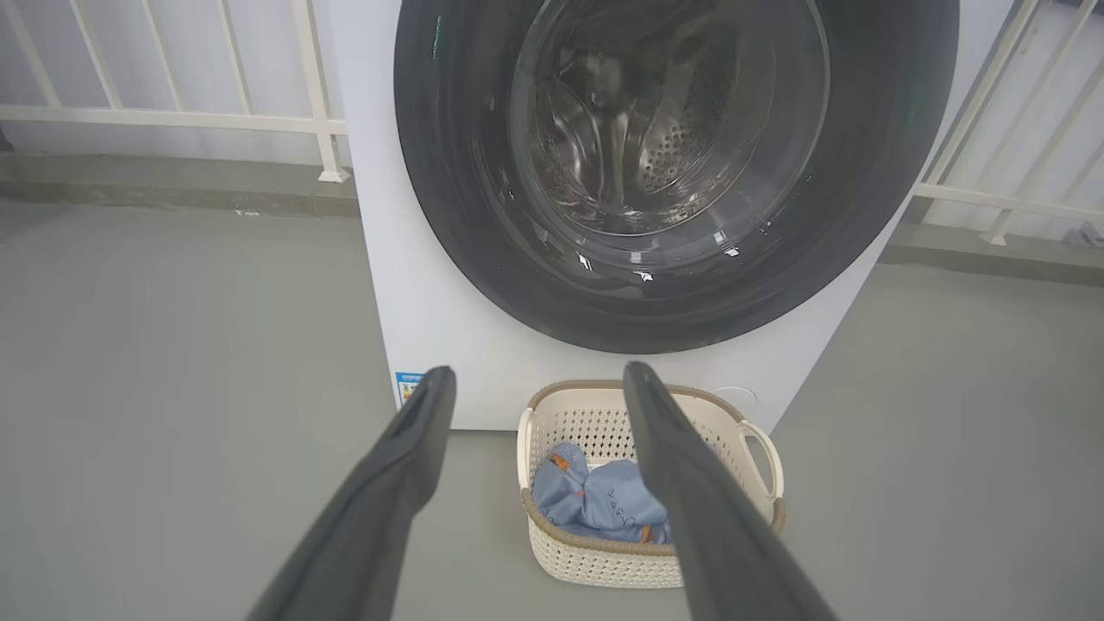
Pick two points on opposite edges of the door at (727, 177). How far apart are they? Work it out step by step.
True span ≈ 45.1 cm
Opposite edges: (409, 177), (916, 177)
Span in the image = 916 − 409 = 507 px
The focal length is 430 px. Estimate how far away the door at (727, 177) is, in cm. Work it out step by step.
Distance from the camera = focal length × true span / span in the image = 430 × 45.1 / 507 = 38.3 cm
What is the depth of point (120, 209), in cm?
104.6
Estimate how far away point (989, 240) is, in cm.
130.5
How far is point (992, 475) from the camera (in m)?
0.645
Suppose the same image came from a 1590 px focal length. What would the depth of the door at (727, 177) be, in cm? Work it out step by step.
Distance from the camera = focal length × true span / span in the image = 1590 × 45.1 / 507 = 141.4 cm
